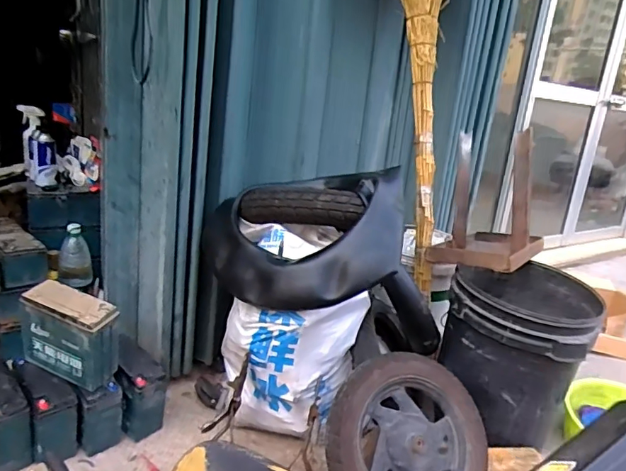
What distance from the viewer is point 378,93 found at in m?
1.612

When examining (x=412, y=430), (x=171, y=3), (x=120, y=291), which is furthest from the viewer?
(x=120, y=291)

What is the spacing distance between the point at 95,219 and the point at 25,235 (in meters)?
0.238

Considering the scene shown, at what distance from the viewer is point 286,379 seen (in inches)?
42.69

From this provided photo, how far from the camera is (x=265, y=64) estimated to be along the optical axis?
1366mm

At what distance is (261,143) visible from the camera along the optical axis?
1.369 meters

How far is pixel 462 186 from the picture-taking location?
4.729ft

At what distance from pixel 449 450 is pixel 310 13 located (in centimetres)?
112.6

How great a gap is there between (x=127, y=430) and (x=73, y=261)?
525 millimetres

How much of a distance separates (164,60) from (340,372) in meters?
0.839

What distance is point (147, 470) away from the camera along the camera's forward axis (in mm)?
1047

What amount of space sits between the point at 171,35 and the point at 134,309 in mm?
693

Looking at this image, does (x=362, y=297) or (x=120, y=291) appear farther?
(x=120, y=291)

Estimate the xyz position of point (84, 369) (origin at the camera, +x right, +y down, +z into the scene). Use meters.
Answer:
(-0.456, 0.268, 0.981)

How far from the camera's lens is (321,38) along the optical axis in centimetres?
138.5

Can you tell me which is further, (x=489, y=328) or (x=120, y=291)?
(x=120, y=291)

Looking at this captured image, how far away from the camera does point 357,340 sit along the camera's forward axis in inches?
45.45

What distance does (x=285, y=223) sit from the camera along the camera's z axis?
3.541 feet

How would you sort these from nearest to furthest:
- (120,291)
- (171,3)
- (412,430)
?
(412,430), (171,3), (120,291)

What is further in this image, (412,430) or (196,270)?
(196,270)

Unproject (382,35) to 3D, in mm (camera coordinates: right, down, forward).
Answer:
(219, -632, 1558)

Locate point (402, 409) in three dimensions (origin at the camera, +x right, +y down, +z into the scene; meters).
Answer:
(0.193, 0.375, 1.060)

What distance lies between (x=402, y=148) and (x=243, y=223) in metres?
0.818
